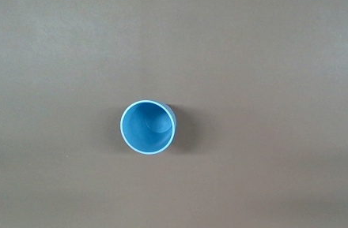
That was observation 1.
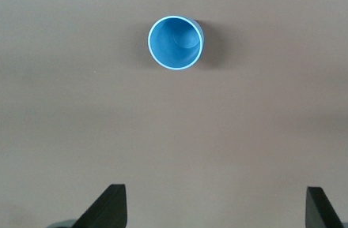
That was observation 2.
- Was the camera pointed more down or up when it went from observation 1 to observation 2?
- Down
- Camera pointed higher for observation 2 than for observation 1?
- No
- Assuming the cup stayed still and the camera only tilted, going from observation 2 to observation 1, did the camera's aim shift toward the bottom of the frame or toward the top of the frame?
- Toward the top of the frame
